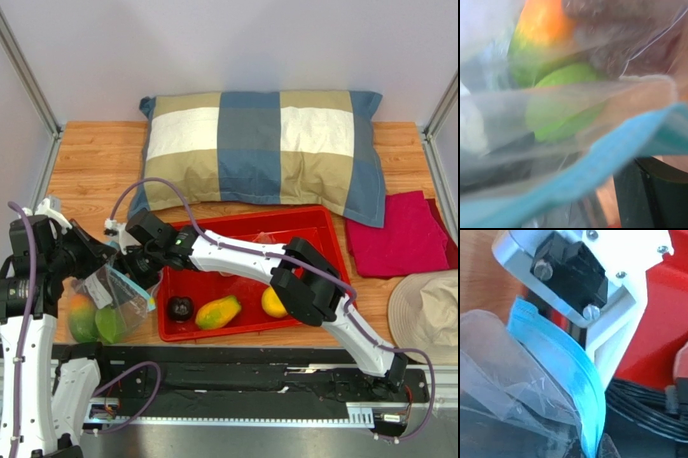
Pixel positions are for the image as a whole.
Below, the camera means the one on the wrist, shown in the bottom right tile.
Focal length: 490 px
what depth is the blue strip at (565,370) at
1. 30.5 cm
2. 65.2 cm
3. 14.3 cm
3. 14.3 cm
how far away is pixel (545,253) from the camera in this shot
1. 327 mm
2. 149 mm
2. 149 mm
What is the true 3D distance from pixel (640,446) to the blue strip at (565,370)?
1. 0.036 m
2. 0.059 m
2. 0.059 m
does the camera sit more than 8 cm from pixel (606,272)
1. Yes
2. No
1. Yes
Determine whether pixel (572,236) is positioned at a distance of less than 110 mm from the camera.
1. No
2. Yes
1. No
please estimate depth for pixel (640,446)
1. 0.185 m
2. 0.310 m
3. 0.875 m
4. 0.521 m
1. 0.185 m
